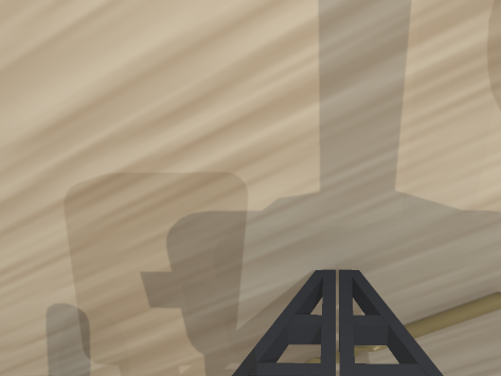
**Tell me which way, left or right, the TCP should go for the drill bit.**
right

